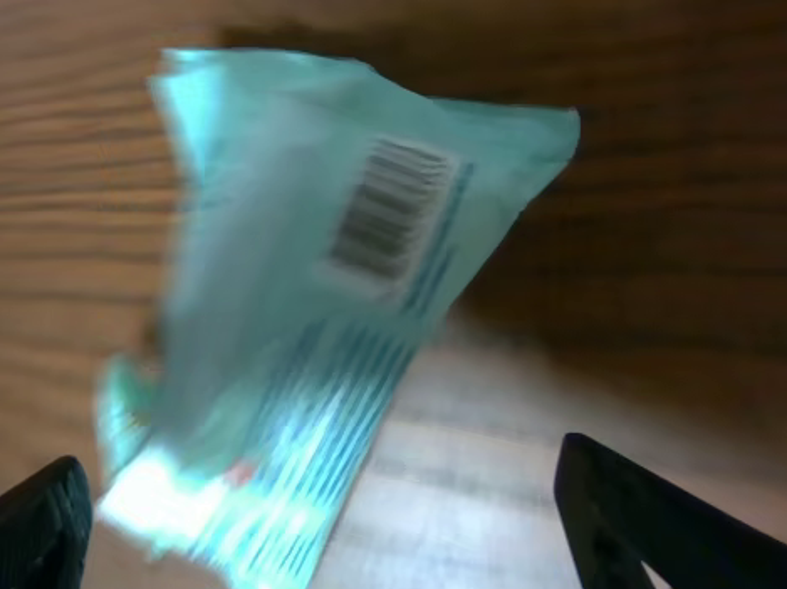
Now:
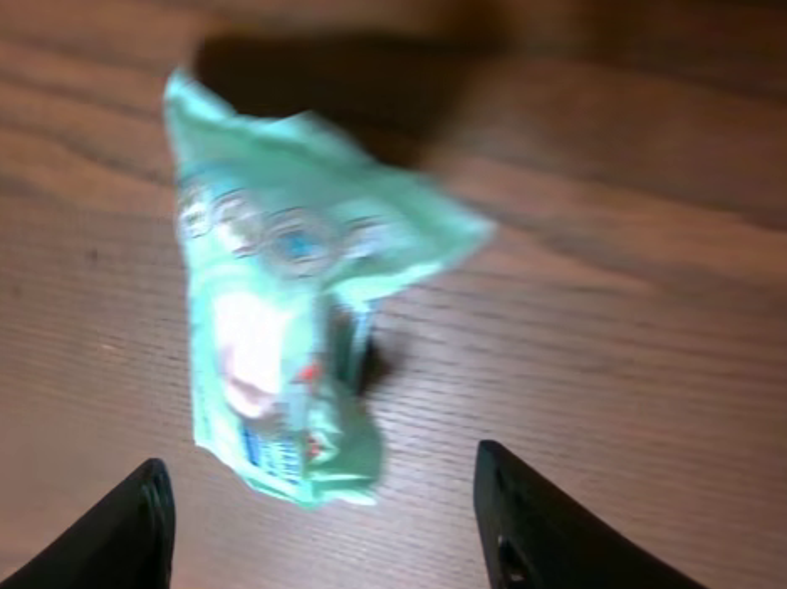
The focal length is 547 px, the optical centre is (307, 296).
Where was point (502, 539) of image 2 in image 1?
on the gripper
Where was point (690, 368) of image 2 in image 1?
out of view
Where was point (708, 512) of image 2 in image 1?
out of view
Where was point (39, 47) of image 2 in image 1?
[117, 359]
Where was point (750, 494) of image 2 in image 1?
out of view
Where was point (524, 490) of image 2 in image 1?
on the gripper
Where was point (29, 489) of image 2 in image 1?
out of view
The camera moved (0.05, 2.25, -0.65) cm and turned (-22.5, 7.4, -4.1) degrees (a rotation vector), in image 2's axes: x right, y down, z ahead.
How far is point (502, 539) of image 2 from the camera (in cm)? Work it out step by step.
In image 1: it moves with the camera, so can't triangulate
Estimated depth ≈ 8.1 cm
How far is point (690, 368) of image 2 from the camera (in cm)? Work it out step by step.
In image 1: out of view, so can't triangulate
Estimated depth ≈ 14.1 cm
